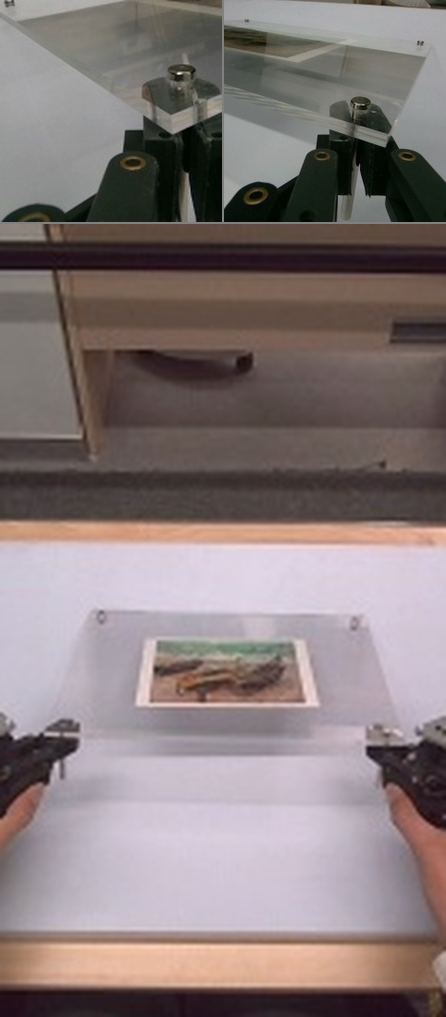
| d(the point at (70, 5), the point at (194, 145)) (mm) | 233 |
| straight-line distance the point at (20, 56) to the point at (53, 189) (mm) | 111 |
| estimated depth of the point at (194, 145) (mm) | 84 |
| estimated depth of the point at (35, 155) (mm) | 171 |
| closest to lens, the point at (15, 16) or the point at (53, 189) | point at (53, 189) |
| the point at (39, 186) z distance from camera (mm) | 158 |
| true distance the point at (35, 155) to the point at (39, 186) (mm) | 19 |
